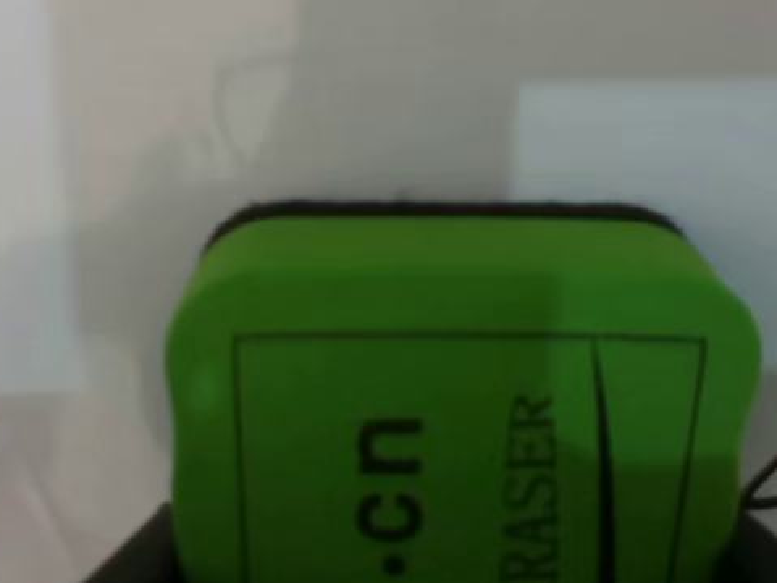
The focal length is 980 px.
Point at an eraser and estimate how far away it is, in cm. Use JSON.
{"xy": [466, 459], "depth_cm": 9.4}
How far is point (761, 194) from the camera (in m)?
0.114
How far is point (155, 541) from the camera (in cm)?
10.1
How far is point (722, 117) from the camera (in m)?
0.110
